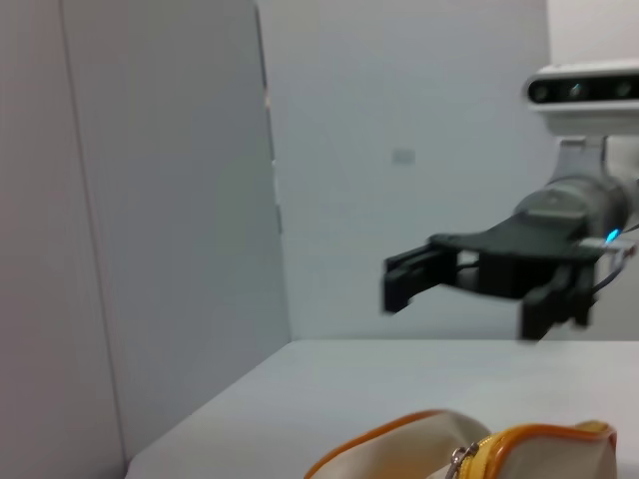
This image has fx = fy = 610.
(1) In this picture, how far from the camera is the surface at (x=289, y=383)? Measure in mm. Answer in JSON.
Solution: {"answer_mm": 745}
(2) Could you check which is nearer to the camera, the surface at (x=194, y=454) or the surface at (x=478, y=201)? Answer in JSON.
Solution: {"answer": "surface at (x=194, y=454)"}
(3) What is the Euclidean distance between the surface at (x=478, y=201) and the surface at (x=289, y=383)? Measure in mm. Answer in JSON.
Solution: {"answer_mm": 358}
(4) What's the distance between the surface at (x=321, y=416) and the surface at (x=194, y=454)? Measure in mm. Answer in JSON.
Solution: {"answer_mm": 134}
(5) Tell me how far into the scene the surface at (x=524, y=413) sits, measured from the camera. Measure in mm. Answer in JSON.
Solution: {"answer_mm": 592}
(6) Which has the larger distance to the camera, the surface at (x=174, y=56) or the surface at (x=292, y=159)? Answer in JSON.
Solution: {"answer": "surface at (x=292, y=159)"}
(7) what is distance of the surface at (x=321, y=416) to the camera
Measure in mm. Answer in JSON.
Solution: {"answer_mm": 632}
